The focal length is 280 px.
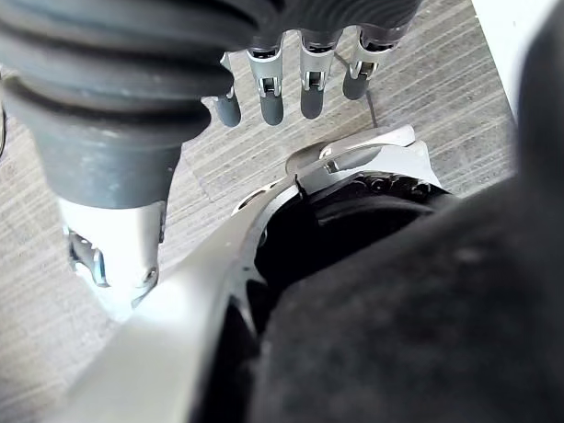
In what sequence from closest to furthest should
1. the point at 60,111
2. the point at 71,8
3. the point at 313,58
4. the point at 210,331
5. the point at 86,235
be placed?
the point at 210,331, the point at 71,8, the point at 60,111, the point at 86,235, the point at 313,58

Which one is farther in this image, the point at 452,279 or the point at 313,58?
the point at 313,58

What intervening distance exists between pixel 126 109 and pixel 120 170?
2.2 centimetres

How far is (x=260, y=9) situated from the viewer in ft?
0.242

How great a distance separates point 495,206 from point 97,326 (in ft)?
3.180

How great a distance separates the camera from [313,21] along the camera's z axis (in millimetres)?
81

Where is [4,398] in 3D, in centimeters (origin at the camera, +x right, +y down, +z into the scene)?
(-90.4, 60.9, 82.9)

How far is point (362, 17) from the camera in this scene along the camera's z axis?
0.303ft

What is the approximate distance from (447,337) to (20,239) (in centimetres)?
106.0

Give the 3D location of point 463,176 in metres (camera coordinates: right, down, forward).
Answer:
(0.390, -0.075, 0.613)

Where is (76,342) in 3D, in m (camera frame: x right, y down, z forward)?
(-0.597, 0.382, 0.776)

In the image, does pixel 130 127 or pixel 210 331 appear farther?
pixel 130 127

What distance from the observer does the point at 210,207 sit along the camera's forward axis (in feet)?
2.229

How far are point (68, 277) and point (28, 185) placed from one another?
274mm

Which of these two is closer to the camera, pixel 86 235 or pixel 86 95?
pixel 86 95

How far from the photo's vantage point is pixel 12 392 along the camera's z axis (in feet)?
2.698

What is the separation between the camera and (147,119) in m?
0.065

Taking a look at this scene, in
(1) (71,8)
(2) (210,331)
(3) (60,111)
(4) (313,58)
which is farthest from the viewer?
(4) (313,58)

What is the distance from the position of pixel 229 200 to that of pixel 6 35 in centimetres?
63.3

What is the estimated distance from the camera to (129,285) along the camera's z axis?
130 mm

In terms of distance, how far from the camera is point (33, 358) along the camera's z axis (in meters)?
0.800

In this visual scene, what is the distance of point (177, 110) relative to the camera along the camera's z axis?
7.0cm

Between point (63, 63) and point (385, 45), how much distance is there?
0.151 meters
